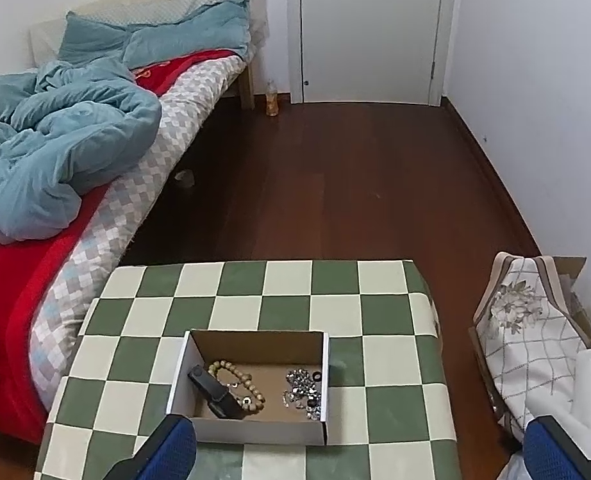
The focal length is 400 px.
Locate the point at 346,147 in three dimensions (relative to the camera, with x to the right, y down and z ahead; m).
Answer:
(0.247, -0.474, 1.971)

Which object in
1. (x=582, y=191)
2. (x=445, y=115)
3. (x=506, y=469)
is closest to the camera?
(x=506, y=469)

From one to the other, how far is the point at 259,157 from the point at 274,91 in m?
0.693

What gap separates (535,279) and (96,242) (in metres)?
0.994

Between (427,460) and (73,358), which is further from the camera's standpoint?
(73,358)

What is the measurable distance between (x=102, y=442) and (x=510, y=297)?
0.861m

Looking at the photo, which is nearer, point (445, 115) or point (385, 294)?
point (385, 294)

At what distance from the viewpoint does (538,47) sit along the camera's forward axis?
1098 mm

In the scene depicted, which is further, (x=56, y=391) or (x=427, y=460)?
(x=56, y=391)

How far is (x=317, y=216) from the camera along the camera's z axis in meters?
1.538

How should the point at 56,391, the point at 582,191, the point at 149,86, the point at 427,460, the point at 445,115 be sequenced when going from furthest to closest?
the point at 445,115
the point at 149,86
the point at 582,191
the point at 56,391
the point at 427,460

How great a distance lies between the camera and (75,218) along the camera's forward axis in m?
0.783

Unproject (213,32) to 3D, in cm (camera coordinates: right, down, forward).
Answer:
(-47.3, -112.1, 188.9)

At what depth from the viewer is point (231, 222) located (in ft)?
5.071

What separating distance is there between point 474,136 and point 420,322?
1.635 meters

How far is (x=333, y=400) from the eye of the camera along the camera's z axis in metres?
0.476

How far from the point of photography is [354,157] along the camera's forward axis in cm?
188.5

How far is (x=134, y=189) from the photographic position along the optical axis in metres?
0.935

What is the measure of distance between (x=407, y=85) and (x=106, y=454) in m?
2.477

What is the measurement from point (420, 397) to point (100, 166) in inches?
30.13

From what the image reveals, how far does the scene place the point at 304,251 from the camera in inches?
54.56

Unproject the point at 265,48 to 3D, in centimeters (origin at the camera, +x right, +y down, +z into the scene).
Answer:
(-21.9, -118.5, 223.8)

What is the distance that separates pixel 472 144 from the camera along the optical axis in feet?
6.130
